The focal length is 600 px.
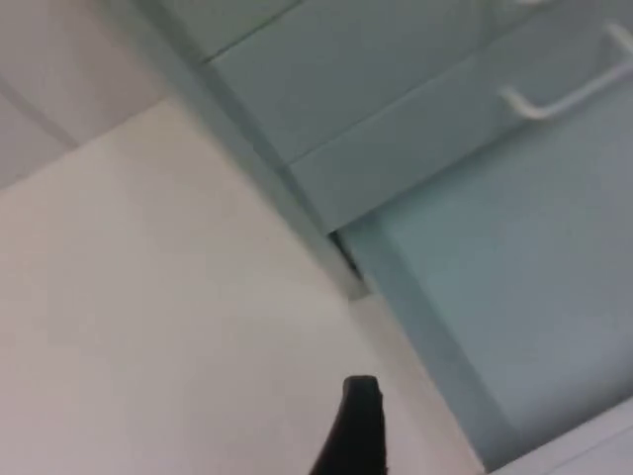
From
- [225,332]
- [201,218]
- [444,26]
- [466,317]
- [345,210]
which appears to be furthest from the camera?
[201,218]

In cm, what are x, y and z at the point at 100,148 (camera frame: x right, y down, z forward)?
(-22.1, -10.0, 61.3)

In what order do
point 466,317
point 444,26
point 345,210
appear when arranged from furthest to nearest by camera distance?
1. point 466,317
2. point 345,210
3. point 444,26

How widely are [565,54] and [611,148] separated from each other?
0.14 meters

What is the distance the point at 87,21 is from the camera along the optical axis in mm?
512

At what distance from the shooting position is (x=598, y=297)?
398 mm

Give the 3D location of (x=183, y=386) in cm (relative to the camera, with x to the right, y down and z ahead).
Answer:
(-10.4, 10.5, 46.3)

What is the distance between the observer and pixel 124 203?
1.867 ft

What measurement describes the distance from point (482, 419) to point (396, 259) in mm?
120

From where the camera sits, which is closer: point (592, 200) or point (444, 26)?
point (444, 26)

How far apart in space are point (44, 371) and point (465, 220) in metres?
0.36

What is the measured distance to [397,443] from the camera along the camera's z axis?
0.40m

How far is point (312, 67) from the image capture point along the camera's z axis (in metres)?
0.26

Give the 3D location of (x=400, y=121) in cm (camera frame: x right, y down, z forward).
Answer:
(4.0, -6.4, 30.8)

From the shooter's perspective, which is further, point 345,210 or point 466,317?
point 466,317

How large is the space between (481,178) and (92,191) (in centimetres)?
36.6

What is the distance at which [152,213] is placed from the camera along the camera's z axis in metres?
0.55

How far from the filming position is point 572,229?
42.3 centimetres

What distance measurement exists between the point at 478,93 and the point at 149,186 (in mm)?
350

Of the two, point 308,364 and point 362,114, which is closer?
point 362,114

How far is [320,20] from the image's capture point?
240 millimetres

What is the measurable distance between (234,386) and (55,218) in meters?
0.27

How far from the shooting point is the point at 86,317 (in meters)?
0.52
